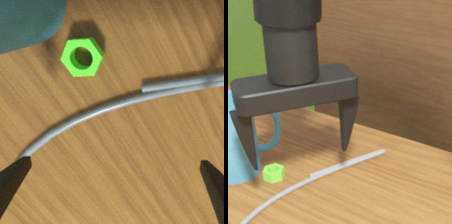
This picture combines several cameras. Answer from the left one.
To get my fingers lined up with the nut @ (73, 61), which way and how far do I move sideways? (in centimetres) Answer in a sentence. The sideways correction needed to align the end effector with the nut @ (73, 61) is 3.3 centimetres left.
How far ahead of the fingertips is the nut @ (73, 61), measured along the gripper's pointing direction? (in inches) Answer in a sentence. The approach depth from the fingertips to the nut @ (73, 61) is about 1.8 inches.
